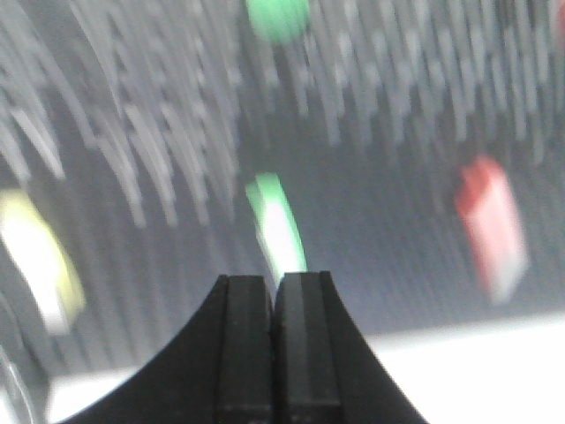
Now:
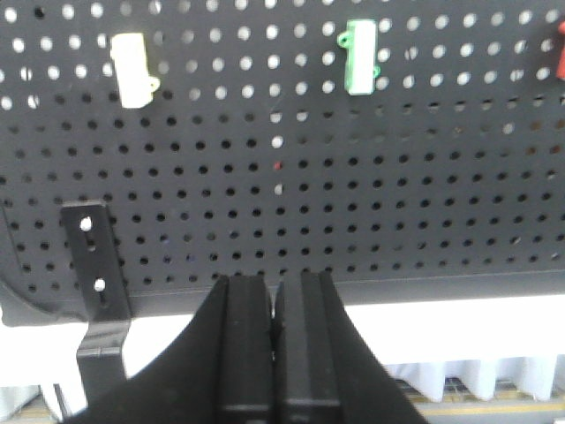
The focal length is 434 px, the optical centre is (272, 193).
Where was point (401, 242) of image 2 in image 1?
hidden
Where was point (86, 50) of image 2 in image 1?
out of view
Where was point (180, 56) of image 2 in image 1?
[72, 205]
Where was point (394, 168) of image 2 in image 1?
hidden
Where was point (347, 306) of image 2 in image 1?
hidden
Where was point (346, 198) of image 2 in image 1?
hidden
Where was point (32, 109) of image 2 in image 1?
out of view
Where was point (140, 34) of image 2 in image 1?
[22, 193]
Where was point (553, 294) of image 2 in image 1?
[427, 337]
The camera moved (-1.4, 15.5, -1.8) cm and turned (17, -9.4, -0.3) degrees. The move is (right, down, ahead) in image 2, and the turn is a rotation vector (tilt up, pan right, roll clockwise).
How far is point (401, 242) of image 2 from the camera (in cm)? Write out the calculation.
In image 1: hidden, so can't triangulate
Estimated depth ≈ 30.0 cm
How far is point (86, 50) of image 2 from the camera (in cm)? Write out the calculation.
In image 1: out of view, so can't triangulate
Estimated depth ≈ 25.0 cm
